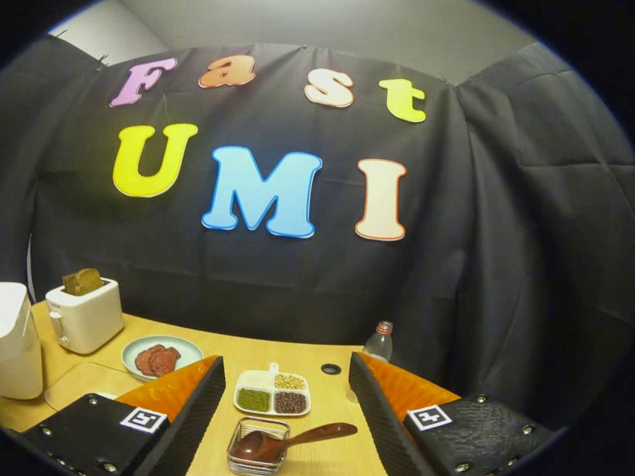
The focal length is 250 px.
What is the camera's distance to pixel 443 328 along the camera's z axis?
677 mm

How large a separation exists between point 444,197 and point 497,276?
0.35 m

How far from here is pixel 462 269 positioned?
69.9cm

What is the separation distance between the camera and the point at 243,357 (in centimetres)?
55.4

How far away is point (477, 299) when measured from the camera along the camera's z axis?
0.60m

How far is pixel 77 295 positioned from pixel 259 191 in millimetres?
614

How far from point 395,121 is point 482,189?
1.399 feet

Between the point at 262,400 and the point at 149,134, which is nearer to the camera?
the point at 262,400

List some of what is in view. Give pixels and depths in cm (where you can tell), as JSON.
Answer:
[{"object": "white toaster", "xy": [84, 316], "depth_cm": 34.7}, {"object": "small bottle", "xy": [379, 342], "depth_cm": 41.7}, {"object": "pale plate", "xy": [190, 353], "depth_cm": 48.9}, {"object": "small clear holder", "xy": [255, 458]}, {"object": "wooden spoon", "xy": [296, 436]}, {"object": "table", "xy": [322, 472]}]

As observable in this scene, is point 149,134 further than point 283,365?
Yes

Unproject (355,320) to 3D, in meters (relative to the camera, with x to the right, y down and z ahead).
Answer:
(0.133, 0.304, 0.768)

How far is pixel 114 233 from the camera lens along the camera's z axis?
63.9 cm

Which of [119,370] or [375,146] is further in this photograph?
[375,146]

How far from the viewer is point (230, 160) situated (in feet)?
2.37

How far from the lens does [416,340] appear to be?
0.71m

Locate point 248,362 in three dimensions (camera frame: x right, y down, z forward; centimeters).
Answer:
(-16.6, 35.5, 52.9)

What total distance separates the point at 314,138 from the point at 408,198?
0.39 metres

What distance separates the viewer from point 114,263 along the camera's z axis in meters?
0.64
